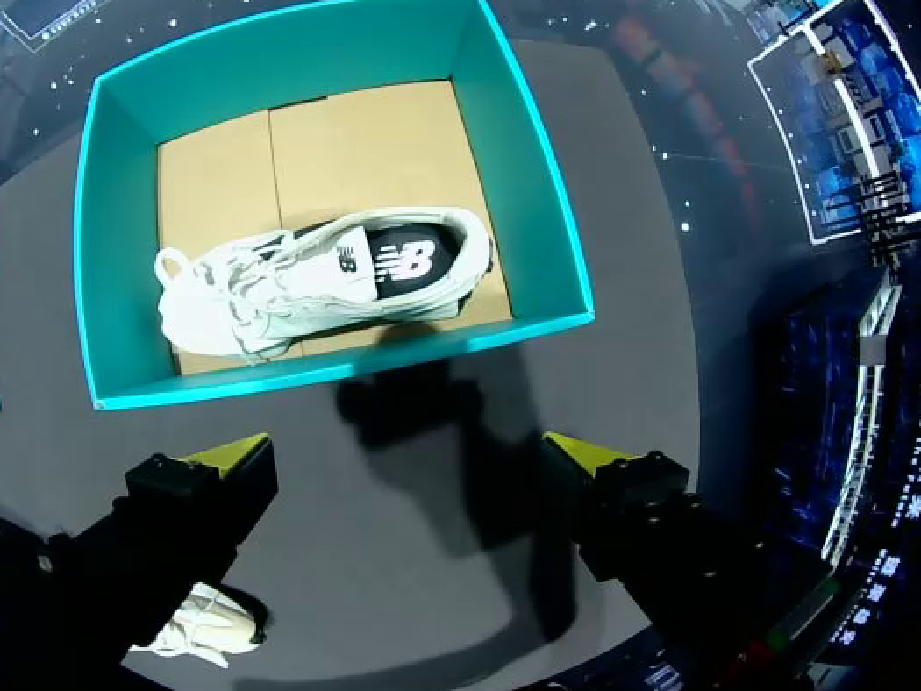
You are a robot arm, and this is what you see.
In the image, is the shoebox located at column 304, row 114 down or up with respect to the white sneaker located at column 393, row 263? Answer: up
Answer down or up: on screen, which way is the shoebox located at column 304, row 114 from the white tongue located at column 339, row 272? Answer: up
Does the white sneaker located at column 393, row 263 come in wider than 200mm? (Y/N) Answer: N
